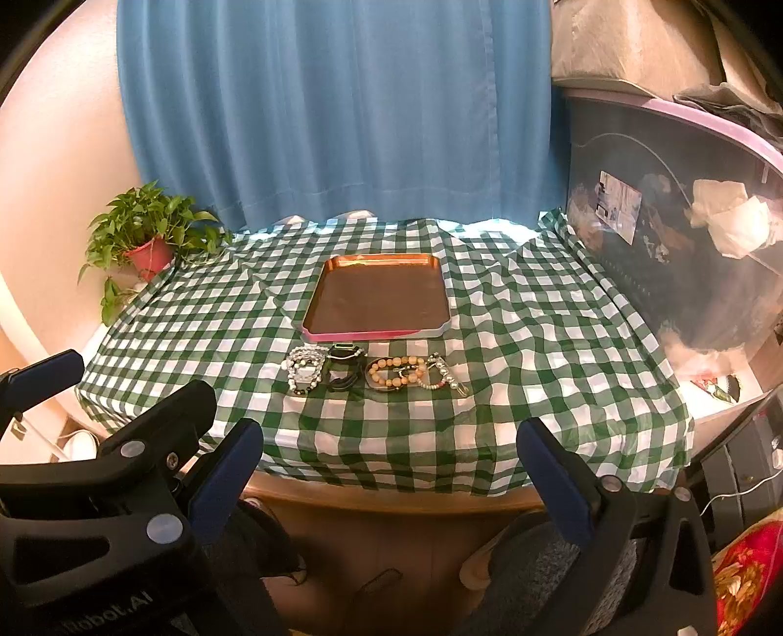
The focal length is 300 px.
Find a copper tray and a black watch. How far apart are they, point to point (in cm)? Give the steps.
Copper tray: pixel (365, 297), depth ≈ 57.1 cm
Black watch: pixel (346, 354), depth ≈ 42.8 cm
Offset across the image ≈ 10.0 cm
Depth offset = 57.1 - 42.8 = 14.3 cm
Straight-line distance = sqrt(offset across the image^2 + depth offset^2) = sqrt(10.0^2 + 14.3^2) = 17.4 cm
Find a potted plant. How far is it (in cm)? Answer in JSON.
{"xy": [148, 226], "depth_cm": 59.4}
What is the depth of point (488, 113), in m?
0.534
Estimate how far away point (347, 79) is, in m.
0.544
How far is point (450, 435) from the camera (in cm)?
34.6
